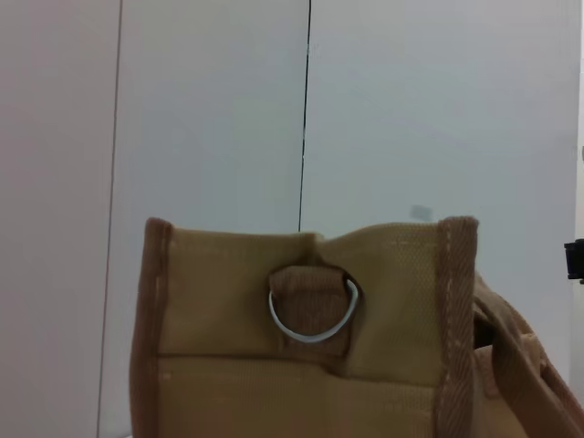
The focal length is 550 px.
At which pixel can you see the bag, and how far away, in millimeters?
(228,273), 192 millimeters

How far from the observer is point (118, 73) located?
57.9 cm

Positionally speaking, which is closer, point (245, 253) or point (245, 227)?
point (245, 253)

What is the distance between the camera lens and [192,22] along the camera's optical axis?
68.5 cm

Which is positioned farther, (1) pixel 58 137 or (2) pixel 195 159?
(2) pixel 195 159

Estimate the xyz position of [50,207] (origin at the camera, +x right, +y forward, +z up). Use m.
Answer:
(-0.214, 0.511, 0.013)

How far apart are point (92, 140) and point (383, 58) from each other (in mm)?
525

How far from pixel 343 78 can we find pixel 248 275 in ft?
2.61

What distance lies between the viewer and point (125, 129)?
591 millimetres

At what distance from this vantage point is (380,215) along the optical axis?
0.88 metres

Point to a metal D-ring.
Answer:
[312, 315]

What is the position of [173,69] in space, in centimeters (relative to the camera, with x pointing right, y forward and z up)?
(-13.2, 65.8, 17.9)

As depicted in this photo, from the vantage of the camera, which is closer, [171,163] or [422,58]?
[171,163]

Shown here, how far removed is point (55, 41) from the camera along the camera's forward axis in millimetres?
510

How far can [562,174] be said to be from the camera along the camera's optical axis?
77.5cm

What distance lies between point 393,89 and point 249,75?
23.9cm

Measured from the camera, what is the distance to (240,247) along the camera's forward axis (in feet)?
0.64

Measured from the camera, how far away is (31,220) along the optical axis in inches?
19.42

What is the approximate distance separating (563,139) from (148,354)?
2.441 ft
